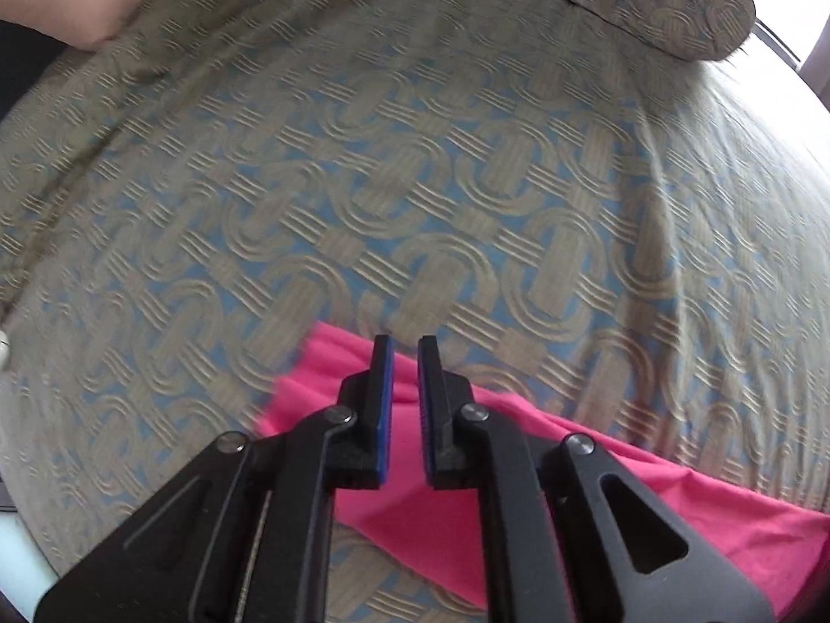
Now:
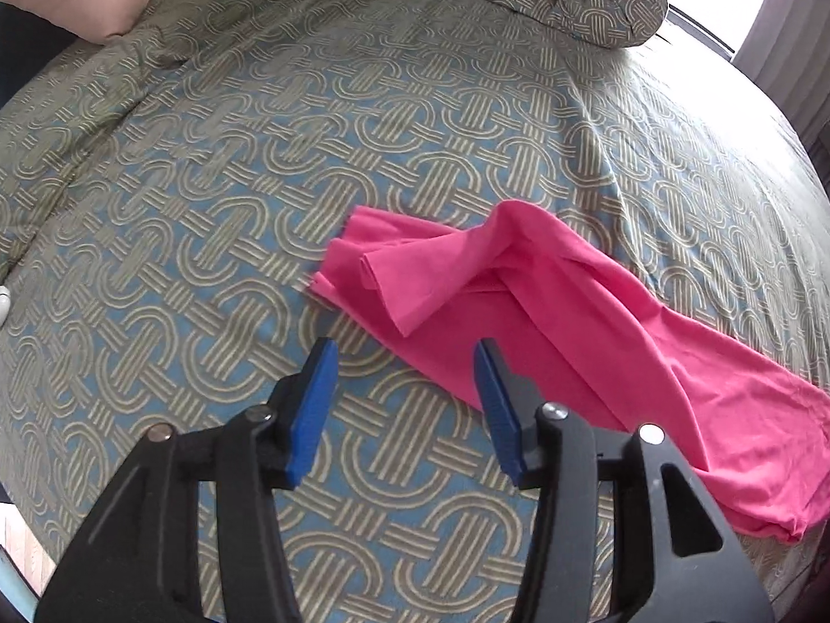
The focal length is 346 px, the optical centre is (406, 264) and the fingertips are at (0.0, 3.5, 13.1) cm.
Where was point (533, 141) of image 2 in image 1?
[579, 216]
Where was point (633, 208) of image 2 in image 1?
[693, 321]
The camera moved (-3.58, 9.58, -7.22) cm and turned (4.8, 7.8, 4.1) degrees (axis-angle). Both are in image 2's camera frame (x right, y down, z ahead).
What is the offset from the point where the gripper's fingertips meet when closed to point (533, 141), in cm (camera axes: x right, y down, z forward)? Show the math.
Match in image 1: (579, 216)
Lens distortion: too large to triangulate
Depth by eye ≈ 29.9 cm
Right of the camera ≈ 12.1 cm
Down from the camera ≈ -11.7 cm
Offset = (right, down, depth) - fingertips = (12.1, -11.7, 29.9) - (0.0, 3.5, 13.1) = (12.1, -15.2, 16.8) cm
If I closed now, would that point be between the fingertips? no
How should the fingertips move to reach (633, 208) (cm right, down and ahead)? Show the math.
Match in image 1: (693, 321)
Lens distortion: too large to triangulate
Depth by eye ≈ 27.0 cm
Right of the camera ≈ 21.3 cm
Down from the camera ≈ -5.3 cm
Offset = (right, down, depth) - fingertips = (21.3, -5.3, 27.0) - (0.0, 3.5, 13.1) = (21.3, -8.8, 13.9) cm
If I closed now, would that point be between the fingertips? no
